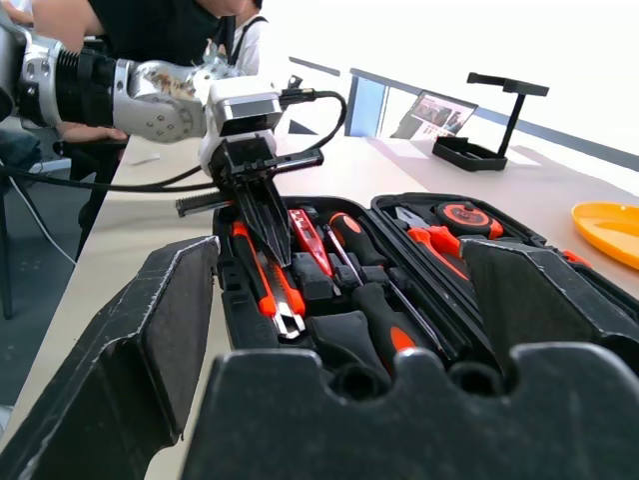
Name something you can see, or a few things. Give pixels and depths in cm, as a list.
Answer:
- person (171, 24): 93.3 cm

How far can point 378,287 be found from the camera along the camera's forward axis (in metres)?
0.264

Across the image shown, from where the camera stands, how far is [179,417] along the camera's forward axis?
0.068m

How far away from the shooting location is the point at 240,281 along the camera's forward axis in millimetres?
258

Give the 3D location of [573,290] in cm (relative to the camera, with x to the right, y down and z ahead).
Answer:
(4.2, 0.9, 6.5)

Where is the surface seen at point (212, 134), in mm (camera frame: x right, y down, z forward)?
(-80, -76, 295)

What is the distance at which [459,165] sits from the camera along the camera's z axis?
65.4cm

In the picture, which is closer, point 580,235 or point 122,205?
point 122,205

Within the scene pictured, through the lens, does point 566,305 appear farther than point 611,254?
No

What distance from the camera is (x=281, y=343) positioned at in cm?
22.5

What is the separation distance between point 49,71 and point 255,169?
0.171 m

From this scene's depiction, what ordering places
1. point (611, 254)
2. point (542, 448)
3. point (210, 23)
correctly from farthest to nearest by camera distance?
point (210, 23)
point (611, 254)
point (542, 448)

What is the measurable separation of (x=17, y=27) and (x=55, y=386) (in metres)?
0.340

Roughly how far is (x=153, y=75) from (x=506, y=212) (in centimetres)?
43.0

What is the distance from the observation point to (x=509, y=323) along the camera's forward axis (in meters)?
0.080

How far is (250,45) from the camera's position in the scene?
1158 mm

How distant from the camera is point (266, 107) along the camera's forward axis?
27.7 centimetres

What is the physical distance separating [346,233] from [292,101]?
0.113 metres
